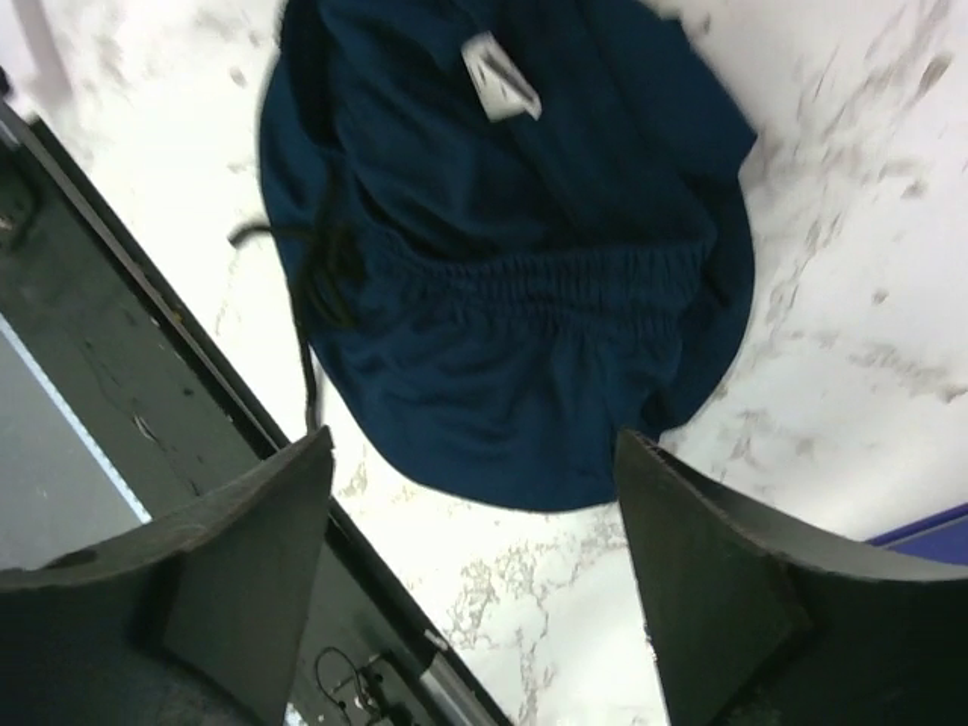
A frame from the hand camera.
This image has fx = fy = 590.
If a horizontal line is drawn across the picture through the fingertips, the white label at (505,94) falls above it.
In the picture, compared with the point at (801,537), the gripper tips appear higher.
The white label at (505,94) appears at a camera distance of 24.6cm.
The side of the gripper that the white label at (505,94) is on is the right.
